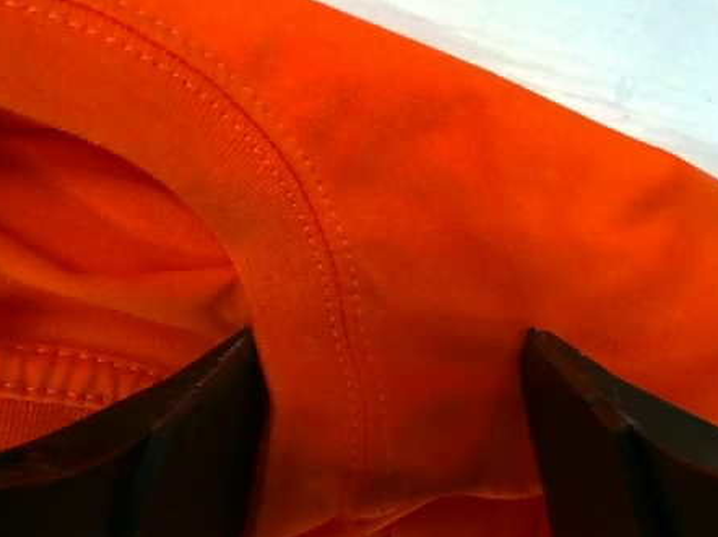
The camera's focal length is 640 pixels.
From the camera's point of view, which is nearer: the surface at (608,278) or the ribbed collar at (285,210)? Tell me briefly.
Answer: The ribbed collar at (285,210).
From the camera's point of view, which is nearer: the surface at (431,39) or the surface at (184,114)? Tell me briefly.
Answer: The surface at (184,114).
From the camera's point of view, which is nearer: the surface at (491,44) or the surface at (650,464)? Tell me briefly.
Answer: The surface at (650,464).
